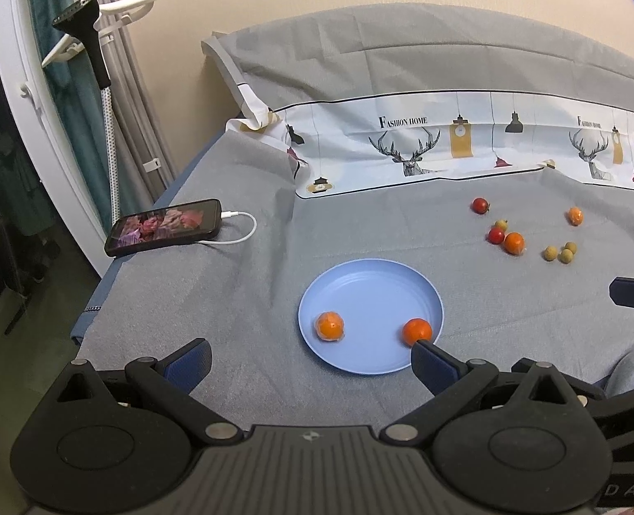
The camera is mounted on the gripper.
### If I'm looking through this camera, how far away is the blue plate at 372,276?
0.461 m.

### the phone at 163,227 or the grey cloth at 178,305 nearer to camera
The grey cloth.

### Check which of the point at 526,294 and the point at 532,107 is farther from the camera.
The point at 532,107.

### For my depth test, please say which of the point at 413,107 and the point at 264,376 is the farther object.
The point at 413,107.

### Is the point at 318,219 farther from the camera than the point at 308,397, or is it the other way around?
The point at 318,219.

### Length of the straight line joining the phone at 163,227 and the blue plate at 372,276?
0.304 m.

### How far from the grey cloth at 178,305 is the point at 532,107?
0.890 m.

### For this image, determine the depth of the point at 256,19.
0.683 m.

